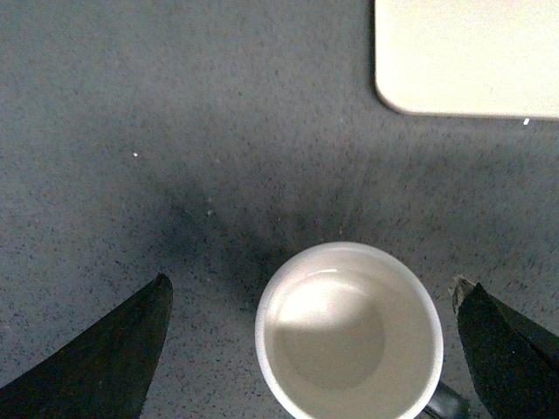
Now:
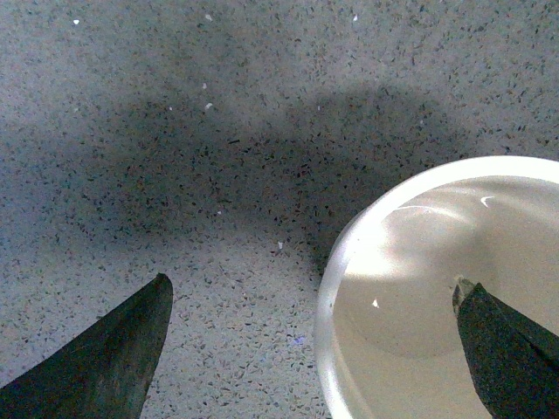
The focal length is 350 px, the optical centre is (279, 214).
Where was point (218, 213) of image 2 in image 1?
[207, 280]
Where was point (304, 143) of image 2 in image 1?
[268, 239]
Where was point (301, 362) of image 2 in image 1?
[253, 391]
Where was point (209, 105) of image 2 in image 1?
[210, 211]
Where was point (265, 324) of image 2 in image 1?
[230, 360]
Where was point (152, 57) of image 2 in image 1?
[179, 179]
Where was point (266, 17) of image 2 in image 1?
[252, 164]
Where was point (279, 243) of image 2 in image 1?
[246, 303]
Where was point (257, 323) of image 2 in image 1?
[224, 360]
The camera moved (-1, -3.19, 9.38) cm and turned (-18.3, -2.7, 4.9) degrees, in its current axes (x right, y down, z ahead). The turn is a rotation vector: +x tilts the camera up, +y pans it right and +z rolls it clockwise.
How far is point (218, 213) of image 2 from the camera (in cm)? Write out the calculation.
Same point in image 1: (207, 280)
Lens distortion: small
With the camera's turn undone = (207, 280) rotated by (18.3, 2.7, -4.9) degrees = (226, 172)
Parallax in y = 172 - 213 = -41 px
Pixels from centre = 172 - 214 = -42 px
Depth = (focal length × move down - pixels from centre × move ahead) / parallax = (350 × (-3.19) - (-42) × 9.38) / (-41) = (-1116.5 - (-393.96)) / (-41) = -722.54 / (-41) = 17.6 cm
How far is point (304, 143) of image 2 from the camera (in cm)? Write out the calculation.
Same point in image 1: (268, 239)
Lens distortion: small
With the camera's turn undone = (268, 239) rotated by (18.3, 2.7, -4.9) degrees = (282, 126)
Parallax in x = 282 - 304 = -22 px
Pixels from centre = 282 - 279 = 3 px
Depth = (focal length × move right - pixels from centre × move ahead) / parallax = (350 × (-1) - 3 × 9.38) / (-22) = (-350 - 28.14) / (-22) = -378.14 / (-22) = 17.2 cm
